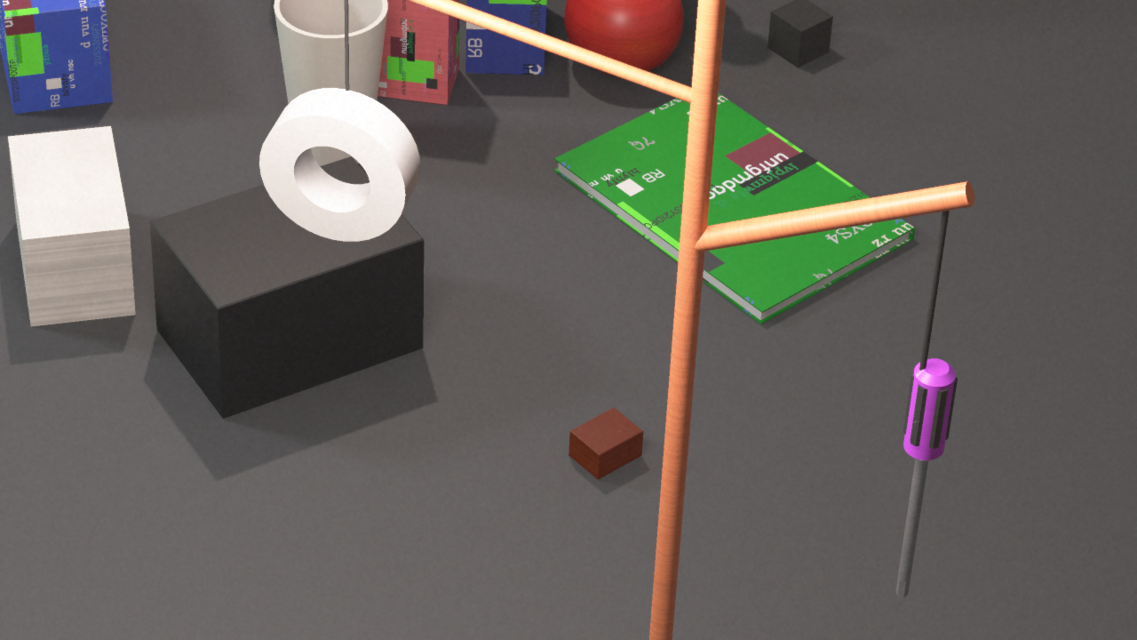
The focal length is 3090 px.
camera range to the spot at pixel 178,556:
5.2 feet.
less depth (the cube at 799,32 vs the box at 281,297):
The box.
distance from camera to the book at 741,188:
6.0 feet.
